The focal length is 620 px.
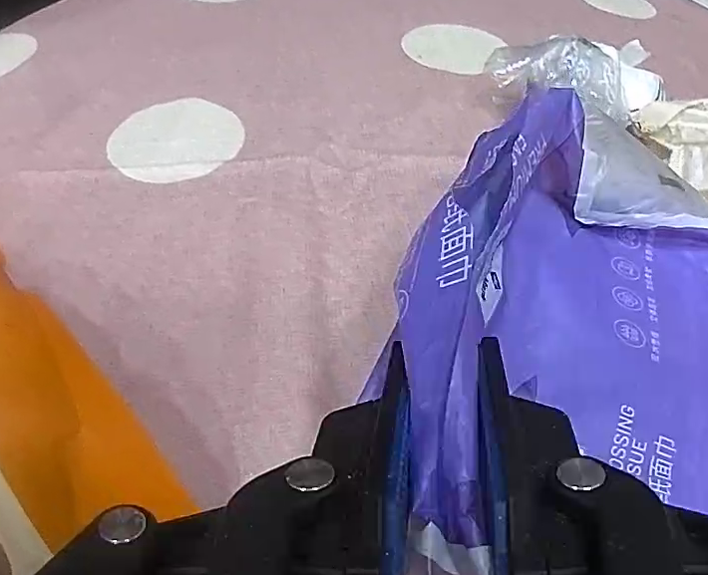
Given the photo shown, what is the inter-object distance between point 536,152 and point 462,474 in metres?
0.085

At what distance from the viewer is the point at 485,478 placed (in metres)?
0.094

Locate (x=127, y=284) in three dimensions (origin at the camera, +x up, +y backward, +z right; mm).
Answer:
(-1, -227, -88)

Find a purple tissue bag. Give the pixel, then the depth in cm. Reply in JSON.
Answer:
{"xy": [604, 293], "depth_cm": 14.5}

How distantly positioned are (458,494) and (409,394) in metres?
0.020

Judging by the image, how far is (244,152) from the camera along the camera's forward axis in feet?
0.928

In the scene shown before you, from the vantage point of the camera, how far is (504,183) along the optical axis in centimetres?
13.9

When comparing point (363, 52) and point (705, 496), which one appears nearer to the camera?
point (705, 496)

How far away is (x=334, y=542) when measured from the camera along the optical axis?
75 mm

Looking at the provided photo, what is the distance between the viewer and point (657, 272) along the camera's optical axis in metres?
0.152

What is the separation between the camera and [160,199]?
25.9cm

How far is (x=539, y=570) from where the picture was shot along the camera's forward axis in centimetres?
6.7

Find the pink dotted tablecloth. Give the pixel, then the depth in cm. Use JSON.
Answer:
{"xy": [265, 253], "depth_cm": 24.1}

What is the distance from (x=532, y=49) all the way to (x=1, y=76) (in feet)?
1.061

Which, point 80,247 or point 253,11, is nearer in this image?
point 80,247

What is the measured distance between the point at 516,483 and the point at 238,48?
1.101 feet

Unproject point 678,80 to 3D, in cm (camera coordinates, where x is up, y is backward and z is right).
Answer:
(13.7, -35.4, 21.7)

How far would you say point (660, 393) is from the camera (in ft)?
0.456

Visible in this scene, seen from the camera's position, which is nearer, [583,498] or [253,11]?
[583,498]
